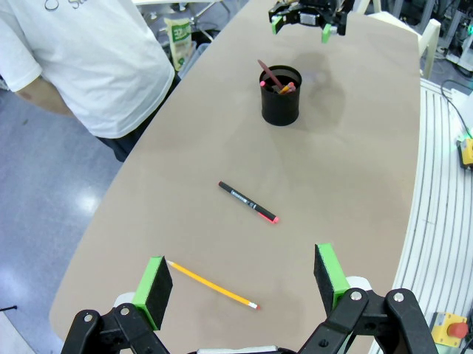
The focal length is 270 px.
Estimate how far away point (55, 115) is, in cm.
211.4
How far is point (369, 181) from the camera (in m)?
0.48
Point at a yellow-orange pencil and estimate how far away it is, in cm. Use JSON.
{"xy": [245, 302], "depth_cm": 41.6}
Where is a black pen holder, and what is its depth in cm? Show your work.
Position in the image: (279, 110)
Edges: (261, 95), (298, 95)
Apparent size = 298 − 261 = 37 px
Real size ≈ 7.2 cm
Depth = focal length × real size ÷ apparent size = 270 × 7.2 ÷ 37 = 52.5 cm
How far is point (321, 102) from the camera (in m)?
0.57
